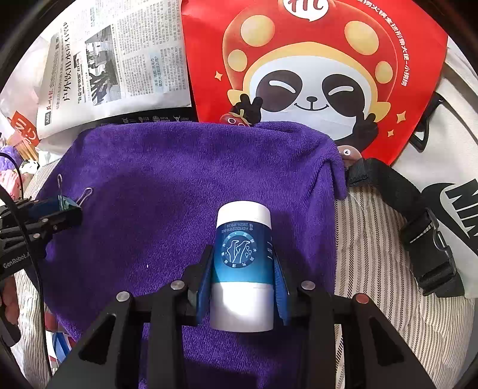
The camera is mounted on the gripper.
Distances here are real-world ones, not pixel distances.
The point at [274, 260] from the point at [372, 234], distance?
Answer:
11.0 cm
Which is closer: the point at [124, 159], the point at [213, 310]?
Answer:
the point at [213, 310]
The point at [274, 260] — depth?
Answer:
9.6 cm
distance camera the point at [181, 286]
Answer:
7.1 cm
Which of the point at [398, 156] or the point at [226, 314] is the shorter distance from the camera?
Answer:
the point at [226, 314]
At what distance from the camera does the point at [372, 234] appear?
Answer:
13.8 cm
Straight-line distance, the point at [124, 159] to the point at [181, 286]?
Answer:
18.3 cm
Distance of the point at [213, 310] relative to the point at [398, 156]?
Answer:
22.1 cm
